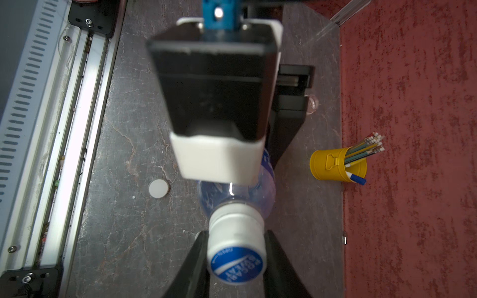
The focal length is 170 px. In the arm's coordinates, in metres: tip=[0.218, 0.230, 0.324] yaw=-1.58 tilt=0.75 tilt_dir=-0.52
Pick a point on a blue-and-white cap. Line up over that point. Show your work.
Blue-and-white cap: at (236, 263)
Where the gripper would land: (236, 241)
Error right in the picture ≈ -0.009 m
Error up in the picture ≈ -0.001 m
Picture right, in the arm's axes = (cos(yaw), sin(yaw)) = (cos(-1.58), sin(-1.58)) = (-0.009, -1.000)
Picture up, in the arm's axes = (-sin(yaw), cos(yaw)) = (1.000, -0.009)
Move = error right × picture right + error up × picture up = -0.009 × (-0.009, -1.000) + (-0.001) × (1.000, -0.009) = (-0.001, 0.009) m
Goal = tip + move = (0.218, 0.230) + (-0.001, 0.009) = (0.217, 0.239) m
Distance to move = √((-0.001)² + 0.009²) = 0.009 m
Already lined up (within 0.02 m)? 0.009 < 0.02, so yes
